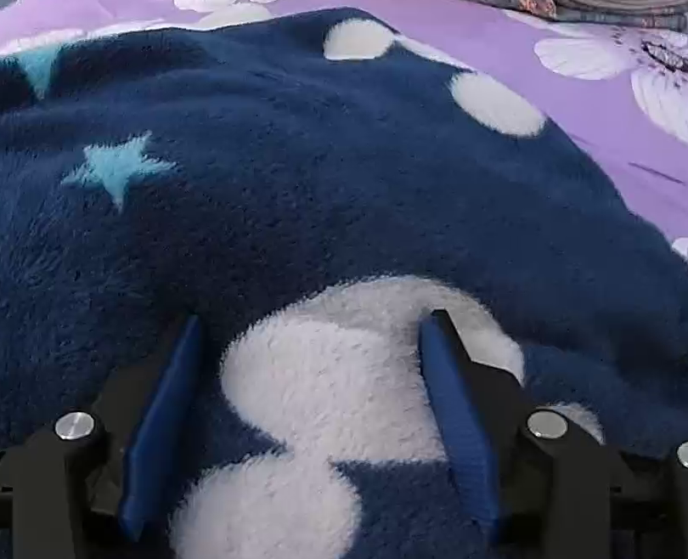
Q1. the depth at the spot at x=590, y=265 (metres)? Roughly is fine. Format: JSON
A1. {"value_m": 0.13}

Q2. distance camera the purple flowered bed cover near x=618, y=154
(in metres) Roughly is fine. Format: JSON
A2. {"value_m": 0.24}

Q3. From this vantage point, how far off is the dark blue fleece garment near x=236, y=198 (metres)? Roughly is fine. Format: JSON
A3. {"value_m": 0.12}

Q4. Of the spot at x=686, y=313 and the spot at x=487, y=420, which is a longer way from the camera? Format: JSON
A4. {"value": "spot at x=686, y=313"}

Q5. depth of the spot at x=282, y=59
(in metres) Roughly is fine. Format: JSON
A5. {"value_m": 0.17}

